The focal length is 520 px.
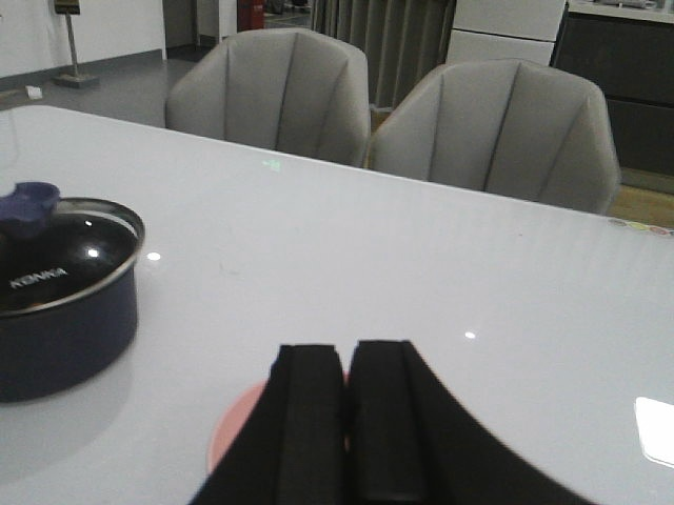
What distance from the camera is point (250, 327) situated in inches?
19.79

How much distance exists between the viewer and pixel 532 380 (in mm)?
474

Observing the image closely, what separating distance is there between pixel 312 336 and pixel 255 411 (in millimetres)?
416

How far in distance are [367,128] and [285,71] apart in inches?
10.96

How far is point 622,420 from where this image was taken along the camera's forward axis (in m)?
0.440

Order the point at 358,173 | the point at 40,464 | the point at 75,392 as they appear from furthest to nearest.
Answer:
the point at 358,173, the point at 75,392, the point at 40,464

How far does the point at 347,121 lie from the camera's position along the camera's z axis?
1.094m

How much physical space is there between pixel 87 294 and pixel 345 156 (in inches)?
30.74

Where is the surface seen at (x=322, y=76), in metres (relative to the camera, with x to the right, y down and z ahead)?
(-0.025, -0.366, 1.159)

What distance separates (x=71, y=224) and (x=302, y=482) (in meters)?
0.443

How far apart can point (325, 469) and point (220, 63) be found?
48.33 inches

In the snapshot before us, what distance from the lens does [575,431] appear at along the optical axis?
425 mm

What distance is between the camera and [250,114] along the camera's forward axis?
48.31 inches

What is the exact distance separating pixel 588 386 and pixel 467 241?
0.876ft

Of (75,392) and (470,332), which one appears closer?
(75,392)

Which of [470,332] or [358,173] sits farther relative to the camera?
[358,173]

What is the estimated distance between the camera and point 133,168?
0.827 metres

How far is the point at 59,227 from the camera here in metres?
0.437

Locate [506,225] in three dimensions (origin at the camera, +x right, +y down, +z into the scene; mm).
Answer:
(248, -21, 752)

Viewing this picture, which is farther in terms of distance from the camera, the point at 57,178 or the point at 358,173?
the point at 358,173

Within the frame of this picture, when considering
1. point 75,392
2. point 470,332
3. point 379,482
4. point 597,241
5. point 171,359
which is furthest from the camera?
point 597,241

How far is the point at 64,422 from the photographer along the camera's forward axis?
15.28 inches

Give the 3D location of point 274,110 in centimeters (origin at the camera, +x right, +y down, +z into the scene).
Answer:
(-14.2, -30.7, 122.9)
